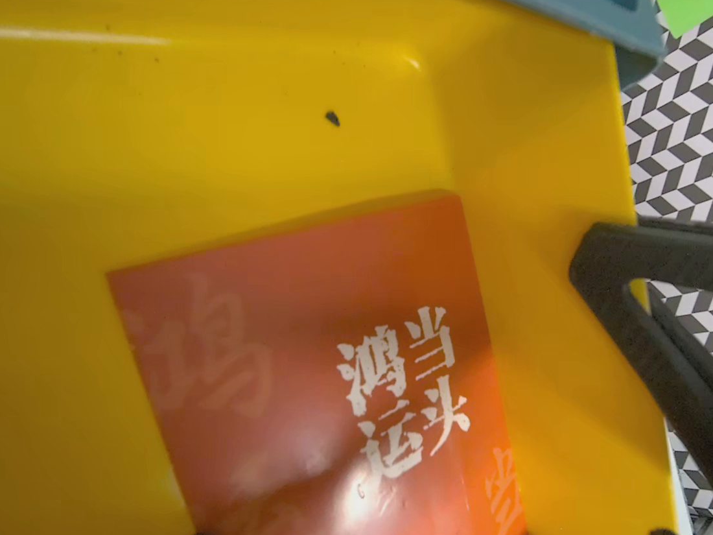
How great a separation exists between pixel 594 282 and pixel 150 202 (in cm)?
10.5

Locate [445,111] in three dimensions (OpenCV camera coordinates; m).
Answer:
(0.029, -0.045, 0.134)

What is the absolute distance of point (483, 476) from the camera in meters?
0.147

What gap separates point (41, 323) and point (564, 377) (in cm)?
13.2

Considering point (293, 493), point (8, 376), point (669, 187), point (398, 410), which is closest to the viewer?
point (8, 376)

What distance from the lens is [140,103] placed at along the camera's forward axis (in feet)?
0.311

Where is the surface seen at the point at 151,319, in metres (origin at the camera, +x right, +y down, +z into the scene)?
(-0.041, 0.010, 0.092)

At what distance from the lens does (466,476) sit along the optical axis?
142mm

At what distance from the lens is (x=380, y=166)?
12.7 centimetres

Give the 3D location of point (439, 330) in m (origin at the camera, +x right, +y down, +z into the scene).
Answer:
(0.027, 0.019, 0.137)

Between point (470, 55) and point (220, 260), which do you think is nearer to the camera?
point (220, 260)

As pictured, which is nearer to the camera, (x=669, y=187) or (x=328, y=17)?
(x=328, y=17)

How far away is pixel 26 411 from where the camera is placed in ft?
0.279

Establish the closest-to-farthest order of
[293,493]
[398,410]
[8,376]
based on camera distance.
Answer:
[8,376]
[293,493]
[398,410]

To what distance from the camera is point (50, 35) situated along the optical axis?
0.089 meters

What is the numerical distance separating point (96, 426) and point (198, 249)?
0.124ft

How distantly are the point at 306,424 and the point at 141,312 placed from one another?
4.6 cm

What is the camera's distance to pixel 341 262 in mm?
117

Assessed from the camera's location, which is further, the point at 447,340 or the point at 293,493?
the point at 447,340

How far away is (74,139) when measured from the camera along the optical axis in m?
0.090

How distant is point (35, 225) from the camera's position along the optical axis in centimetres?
8.7

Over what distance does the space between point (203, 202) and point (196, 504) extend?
2.40 inches

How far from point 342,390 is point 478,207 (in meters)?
0.068
